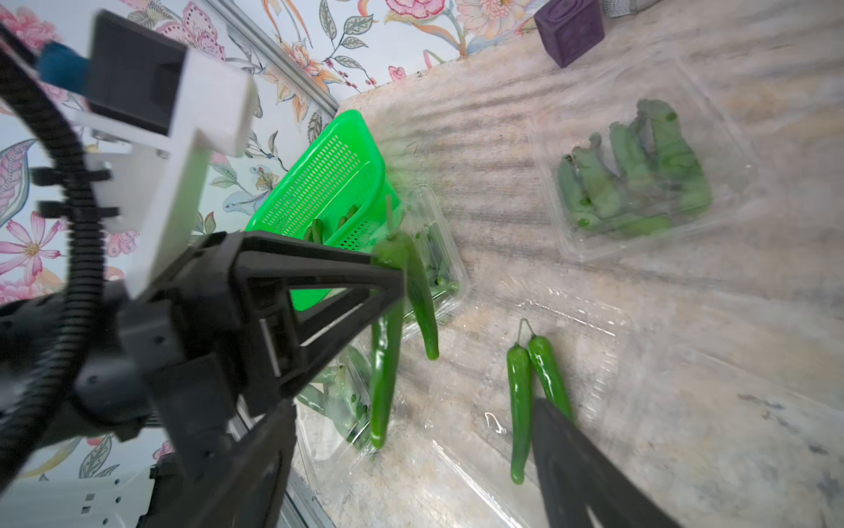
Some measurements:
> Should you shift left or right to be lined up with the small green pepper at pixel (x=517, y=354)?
right
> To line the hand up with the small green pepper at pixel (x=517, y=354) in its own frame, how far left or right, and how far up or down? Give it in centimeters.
9.4 to the right, then 11.0 down
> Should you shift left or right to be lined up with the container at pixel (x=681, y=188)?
right
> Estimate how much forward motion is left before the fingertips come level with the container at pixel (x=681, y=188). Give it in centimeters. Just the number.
17.5
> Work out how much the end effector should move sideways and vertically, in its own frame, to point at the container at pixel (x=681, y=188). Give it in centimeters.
21.7 to the right, then 2.5 up
